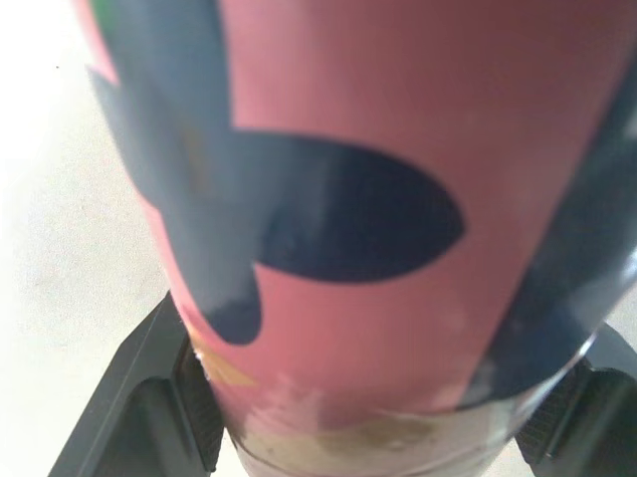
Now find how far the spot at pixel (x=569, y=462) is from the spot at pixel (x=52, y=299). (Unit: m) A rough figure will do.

approximately 0.16 metres

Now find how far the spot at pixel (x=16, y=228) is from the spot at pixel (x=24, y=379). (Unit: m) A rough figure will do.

approximately 0.05 metres

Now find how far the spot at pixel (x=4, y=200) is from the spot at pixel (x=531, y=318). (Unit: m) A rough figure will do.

approximately 0.18 metres

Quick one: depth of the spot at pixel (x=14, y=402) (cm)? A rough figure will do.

approximately 13 centimetres

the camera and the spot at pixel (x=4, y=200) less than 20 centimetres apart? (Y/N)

Y

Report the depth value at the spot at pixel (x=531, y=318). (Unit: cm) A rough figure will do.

approximately 5 centimetres

